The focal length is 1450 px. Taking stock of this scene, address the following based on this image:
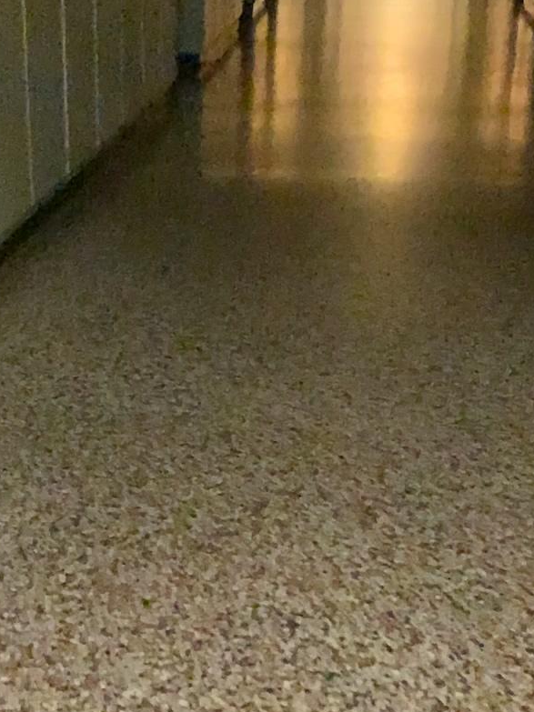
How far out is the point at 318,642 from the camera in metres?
2.73

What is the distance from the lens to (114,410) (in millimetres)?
3892

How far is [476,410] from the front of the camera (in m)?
3.95

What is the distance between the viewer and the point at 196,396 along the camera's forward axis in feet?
13.1

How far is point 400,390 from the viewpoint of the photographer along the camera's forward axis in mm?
4094

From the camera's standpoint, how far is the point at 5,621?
9.08 ft

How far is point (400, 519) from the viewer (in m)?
3.26
